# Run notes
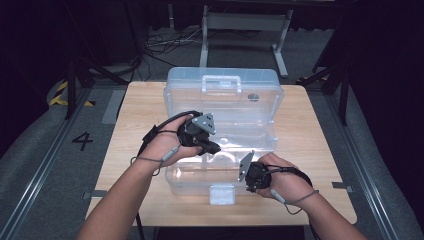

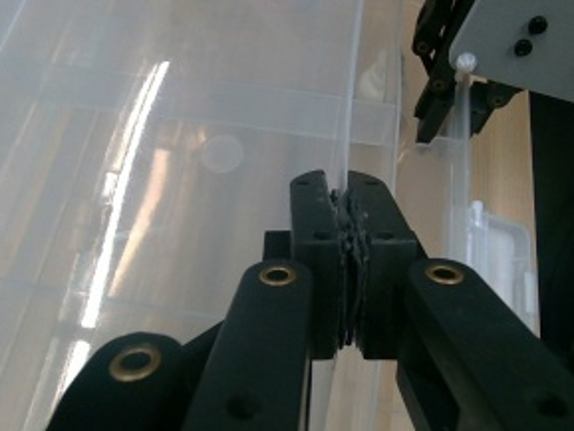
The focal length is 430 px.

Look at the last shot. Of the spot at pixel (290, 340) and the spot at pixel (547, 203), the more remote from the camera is the spot at pixel (547, 203).
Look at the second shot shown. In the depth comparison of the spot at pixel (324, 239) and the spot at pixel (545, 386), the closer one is the spot at pixel (545, 386).
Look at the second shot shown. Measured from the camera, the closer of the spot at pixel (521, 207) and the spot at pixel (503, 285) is the spot at pixel (503, 285).
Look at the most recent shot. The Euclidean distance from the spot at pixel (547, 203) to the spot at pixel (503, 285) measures 18.9 centimetres.
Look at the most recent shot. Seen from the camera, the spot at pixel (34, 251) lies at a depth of 22.9 centimetres.
